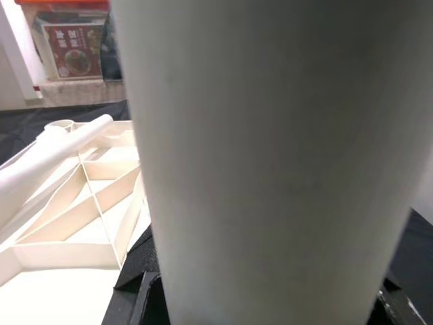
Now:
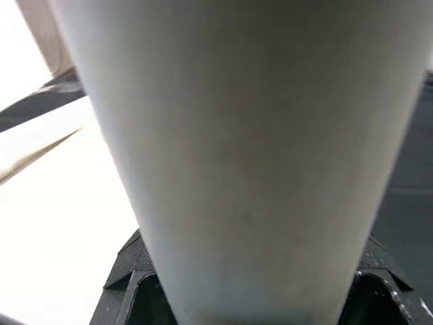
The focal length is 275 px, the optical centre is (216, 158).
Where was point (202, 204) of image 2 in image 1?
out of view
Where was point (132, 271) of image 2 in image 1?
on the gripper
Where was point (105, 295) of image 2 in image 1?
on the gripper
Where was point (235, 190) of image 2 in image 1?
out of view
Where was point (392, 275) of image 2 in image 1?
on the gripper
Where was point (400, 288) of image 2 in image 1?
on the gripper
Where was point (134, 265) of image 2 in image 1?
on the gripper
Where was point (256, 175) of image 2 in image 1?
out of view
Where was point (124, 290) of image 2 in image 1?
on the gripper
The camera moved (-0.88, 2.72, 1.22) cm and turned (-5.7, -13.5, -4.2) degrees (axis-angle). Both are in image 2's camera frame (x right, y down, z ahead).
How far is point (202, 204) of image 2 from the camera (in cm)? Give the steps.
In image 1: out of view, so can't triangulate
Depth ≈ 5.0 cm
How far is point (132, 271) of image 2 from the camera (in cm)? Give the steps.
In image 1: it moves with the camera, so can't triangulate
Depth ≈ 6.4 cm
